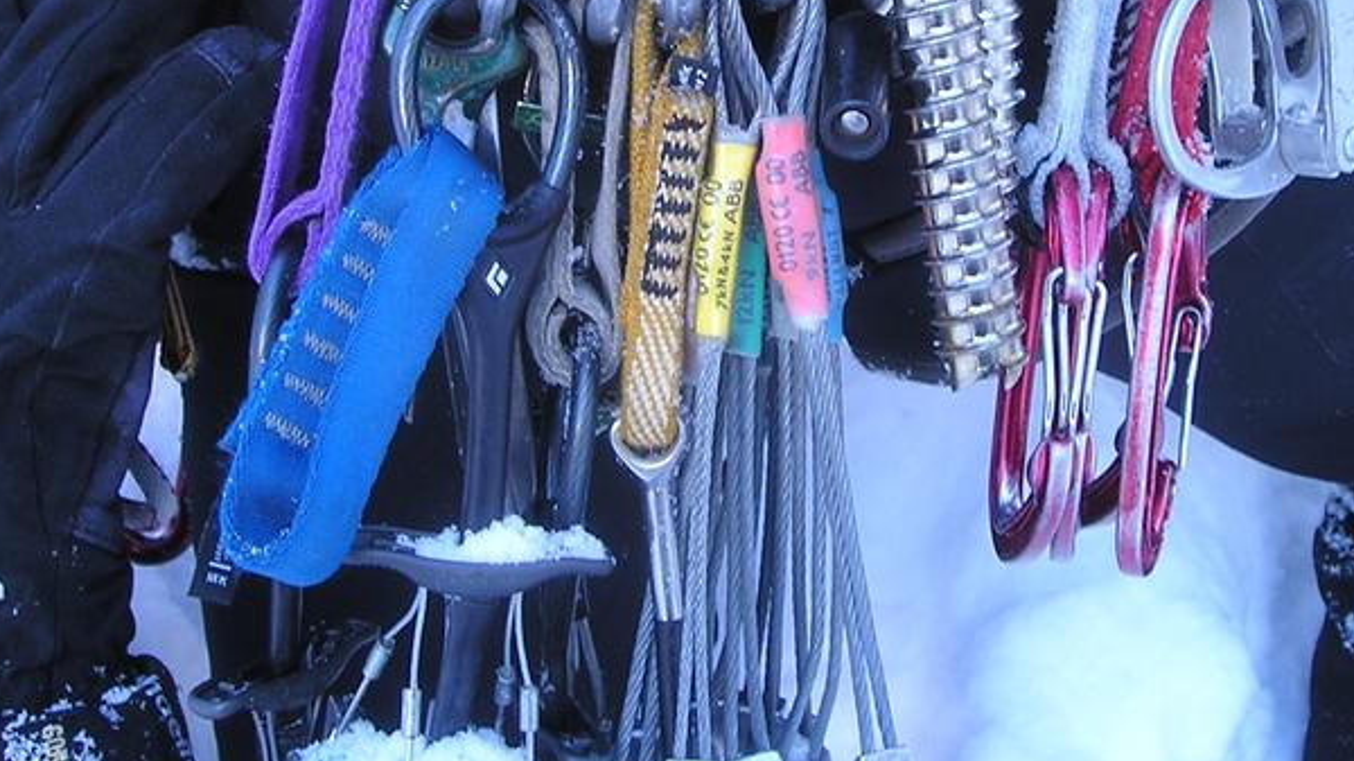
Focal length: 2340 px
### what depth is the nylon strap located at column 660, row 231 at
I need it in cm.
52.8 centimetres

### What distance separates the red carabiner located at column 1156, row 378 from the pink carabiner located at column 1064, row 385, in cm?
2.2 centimetres

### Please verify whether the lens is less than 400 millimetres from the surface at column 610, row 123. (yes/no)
No

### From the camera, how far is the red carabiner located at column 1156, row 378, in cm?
55.7 centimetres

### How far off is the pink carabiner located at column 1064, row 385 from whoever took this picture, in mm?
556 millimetres

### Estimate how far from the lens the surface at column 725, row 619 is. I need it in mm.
577 millimetres

